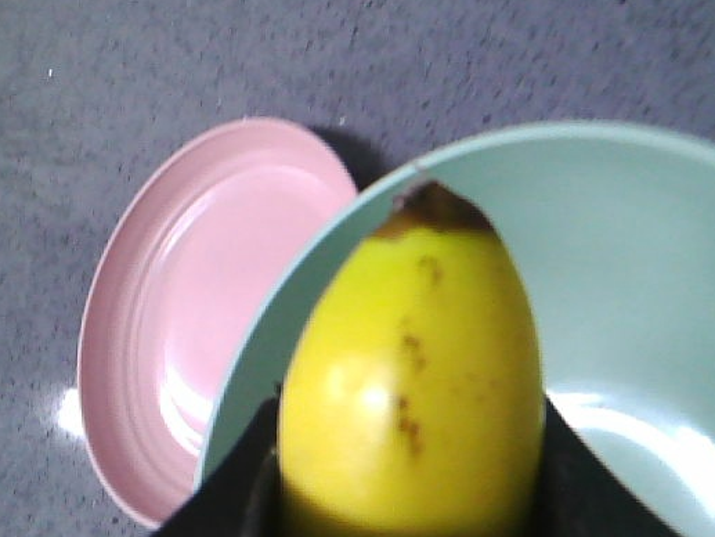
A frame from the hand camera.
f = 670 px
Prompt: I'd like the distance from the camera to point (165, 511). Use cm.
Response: Around 32.1 centimetres.

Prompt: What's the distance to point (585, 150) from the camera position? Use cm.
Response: It's roughly 16.6 centimetres from the lens.

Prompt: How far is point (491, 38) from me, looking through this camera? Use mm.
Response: 310 millimetres or so.

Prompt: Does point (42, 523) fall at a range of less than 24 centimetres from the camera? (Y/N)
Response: N.

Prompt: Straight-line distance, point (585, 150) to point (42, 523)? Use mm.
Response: Approximately 369 millimetres.

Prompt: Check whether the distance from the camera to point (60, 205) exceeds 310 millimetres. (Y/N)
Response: Y.

